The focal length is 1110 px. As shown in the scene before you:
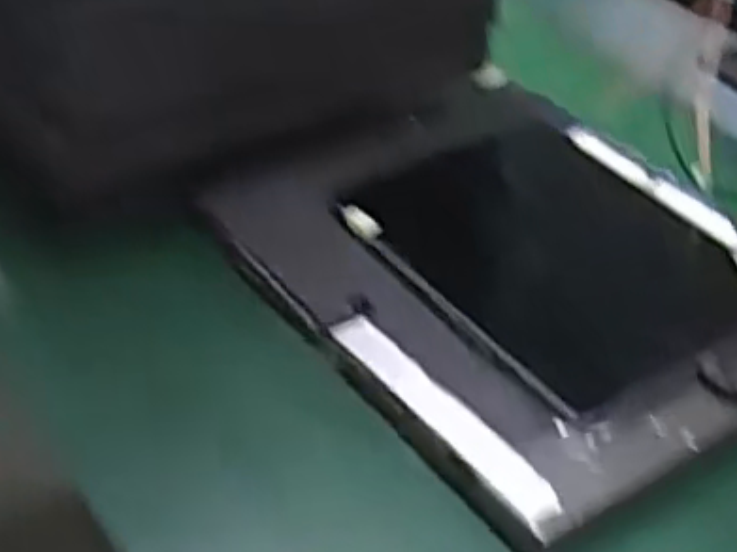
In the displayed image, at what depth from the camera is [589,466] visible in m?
0.53

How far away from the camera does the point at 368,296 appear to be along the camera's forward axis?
638 millimetres

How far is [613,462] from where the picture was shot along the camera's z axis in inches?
20.91

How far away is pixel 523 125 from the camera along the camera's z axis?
30.22 inches

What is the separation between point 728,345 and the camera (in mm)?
562

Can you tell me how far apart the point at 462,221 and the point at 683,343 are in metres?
0.17

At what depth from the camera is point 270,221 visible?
2.313 ft

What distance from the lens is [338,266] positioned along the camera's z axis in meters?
0.66

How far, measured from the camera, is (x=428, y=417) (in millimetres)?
573

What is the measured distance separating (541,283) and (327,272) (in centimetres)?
12.5

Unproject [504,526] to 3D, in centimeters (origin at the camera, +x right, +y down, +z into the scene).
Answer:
(6.3, 11.6, 51.4)

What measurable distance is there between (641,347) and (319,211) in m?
0.23

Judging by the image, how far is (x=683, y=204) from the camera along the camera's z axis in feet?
2.19

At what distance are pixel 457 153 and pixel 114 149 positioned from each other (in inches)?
8.30

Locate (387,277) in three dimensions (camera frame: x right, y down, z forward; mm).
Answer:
(13, 1, 648)

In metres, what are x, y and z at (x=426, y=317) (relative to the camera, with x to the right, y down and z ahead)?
(0.033, 0.023, 0.615)
